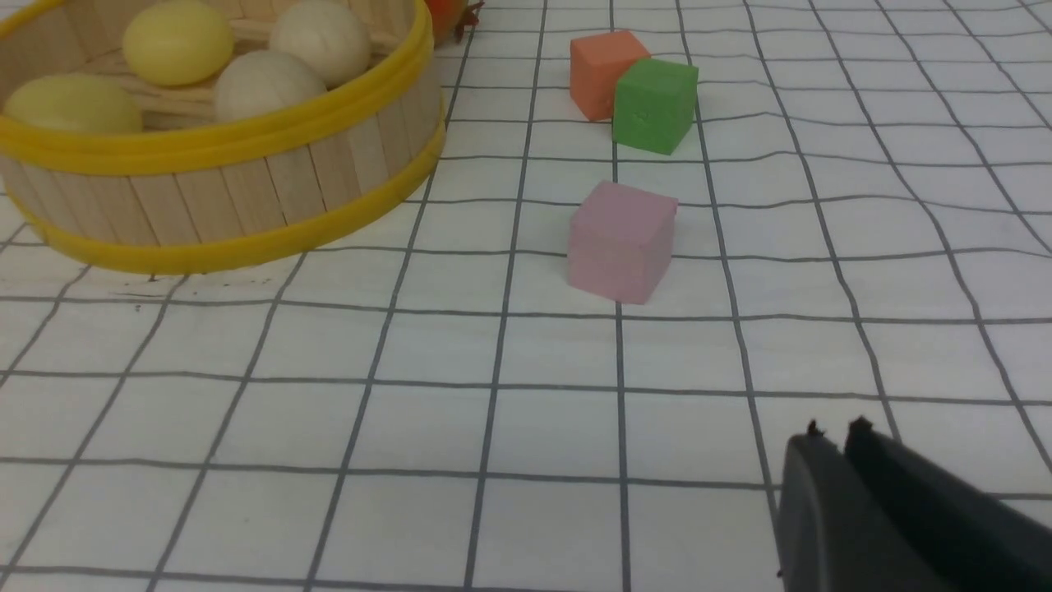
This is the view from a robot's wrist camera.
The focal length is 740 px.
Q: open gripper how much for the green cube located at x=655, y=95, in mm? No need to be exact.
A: 45
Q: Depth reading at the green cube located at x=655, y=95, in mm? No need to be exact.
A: 387
